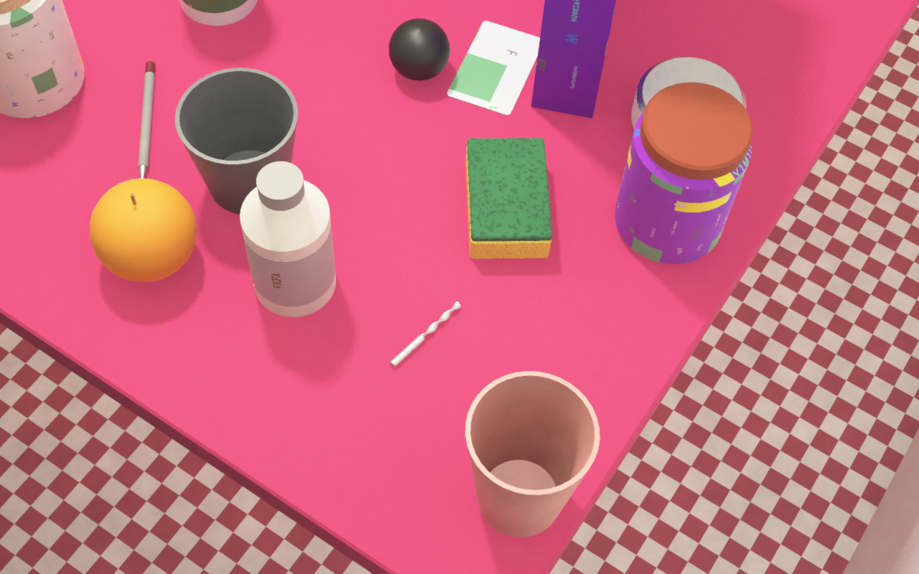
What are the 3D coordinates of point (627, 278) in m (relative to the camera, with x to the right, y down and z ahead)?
(0.123, -0.007, 0.937)

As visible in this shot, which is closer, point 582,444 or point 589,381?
point 582,444

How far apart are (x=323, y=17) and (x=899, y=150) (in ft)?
4.065

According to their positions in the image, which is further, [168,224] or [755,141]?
[755,141]

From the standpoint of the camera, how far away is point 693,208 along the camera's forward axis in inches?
34.44

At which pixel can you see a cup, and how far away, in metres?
(236, 130), 0.961 metres

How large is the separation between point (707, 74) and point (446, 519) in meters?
0.407

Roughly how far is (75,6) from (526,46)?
37.3cm

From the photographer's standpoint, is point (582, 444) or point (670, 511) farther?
point (670, 511)

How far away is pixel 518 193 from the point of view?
3.068 ft

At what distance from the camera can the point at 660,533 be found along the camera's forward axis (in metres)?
1.666

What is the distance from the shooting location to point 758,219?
96.7cm

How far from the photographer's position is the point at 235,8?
1.037m

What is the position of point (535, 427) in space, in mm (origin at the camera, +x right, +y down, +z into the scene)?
(49, 91, 822)

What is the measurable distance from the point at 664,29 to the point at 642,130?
23.4 centimetres

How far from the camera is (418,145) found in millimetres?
992

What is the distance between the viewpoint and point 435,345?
2.963 feet

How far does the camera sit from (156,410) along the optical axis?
0.870 meters
